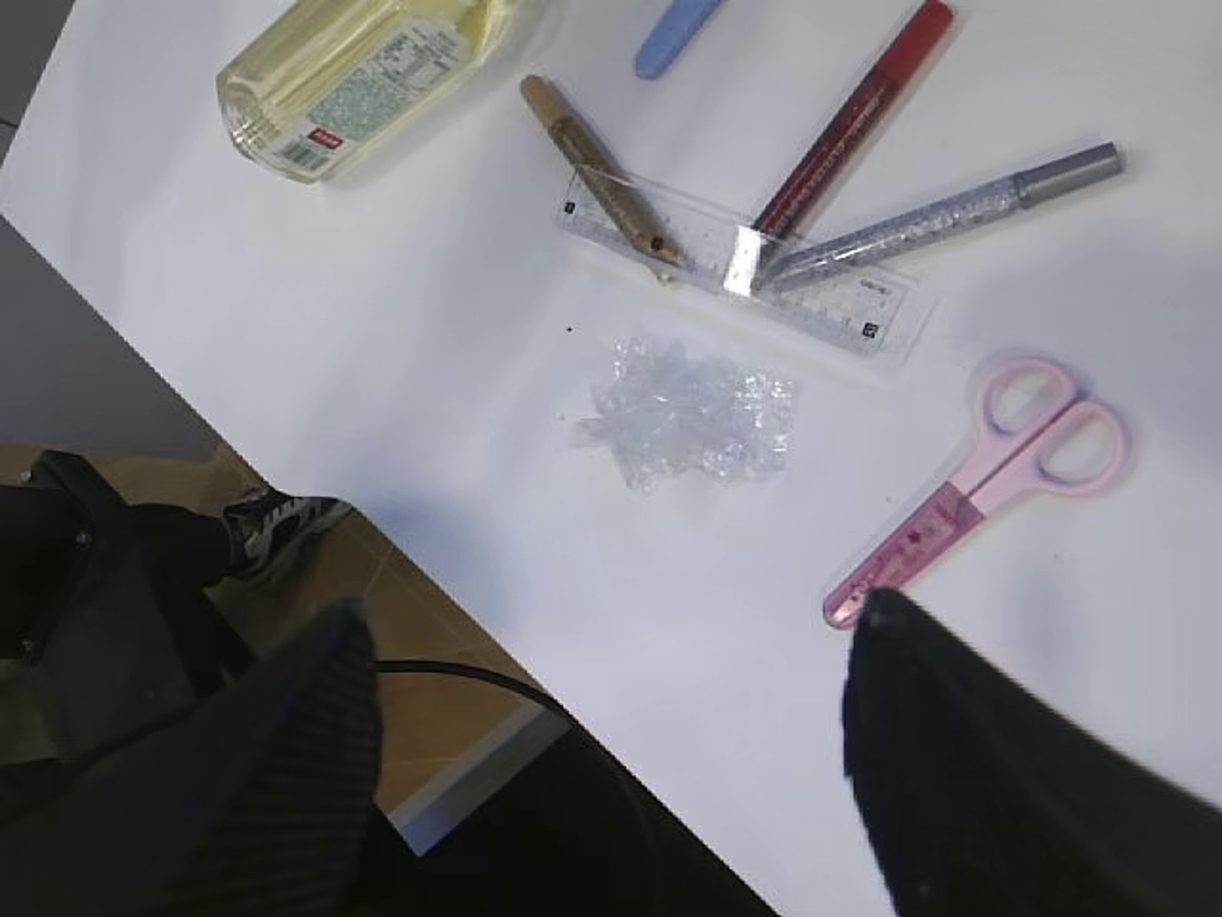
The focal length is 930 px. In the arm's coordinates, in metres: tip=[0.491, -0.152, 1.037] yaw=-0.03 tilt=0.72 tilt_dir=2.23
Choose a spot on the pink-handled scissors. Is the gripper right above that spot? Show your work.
Pink-handled scissors: at (1003, 469)
Spot straight below the gripper: (928, 554)
Offset right in the image ≈ 0.026 m
Offset up in the image ≈ 0.030 m
Image right, in the arm's axes = (cos(yaw), sin(yaw)) = (cos(-0.03), sin(-0.03)) = (1.000, -0.030)
Image up, in the arm's axes = (-sin(yaw), cos(yaw)) = (0.030, 1.000)
Move = offset right * image right + offset up * image up = 0.026 * (1.000, -0.030) + 0.030 * (0.030, 1.000) = (0.027, 0.029) m
New position = tip + move = (0.491, -0.152) + (0.027, 0.029) = (0.518, -0.123) m
Distance to move = sqrt(0.027^2 + 0.029^2) = 0.040 m
Lined up (within 0.02 m)? 0.040 >= 0.02, so no
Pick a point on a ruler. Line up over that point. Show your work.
Ruler: at (867, 314)
Spot straight below the gripper: (928, 554)
Offset right in the image ≈ -0.017 m
Offset up in the image ≈ 0.089 m
Image right, in the arm's axes = (cos(yaw), sin(yaw)) = (cos(-0.03), sin(-0.03)) = (1.000, -0.030)
Image up, in the arm's axes = (-sin(yaw), cos(yaw)) = (0.030, 1.000)
Move = offset right * image right + offset up * image up = -0.017 * (1.000, -0.030) + 0.089 * (0.030, 1.000) = (-0.014, 0.090) m
New position = tip + move = (0.491, -0.152) + (-0.014, 0.090) = (0.477, -0.062) m
Distance to move = sqrt((-0.014)^2 + 0.090^2) = 0.091 m
Lined up before moving (within 0.02 m)? 0.091 >= 0.02, so no
